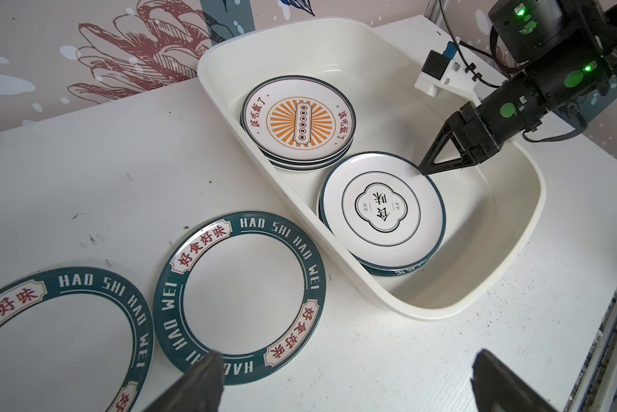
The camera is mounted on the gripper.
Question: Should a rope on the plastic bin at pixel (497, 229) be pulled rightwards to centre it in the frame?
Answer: No.

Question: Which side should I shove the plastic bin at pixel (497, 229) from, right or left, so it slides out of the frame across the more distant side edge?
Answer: Right.

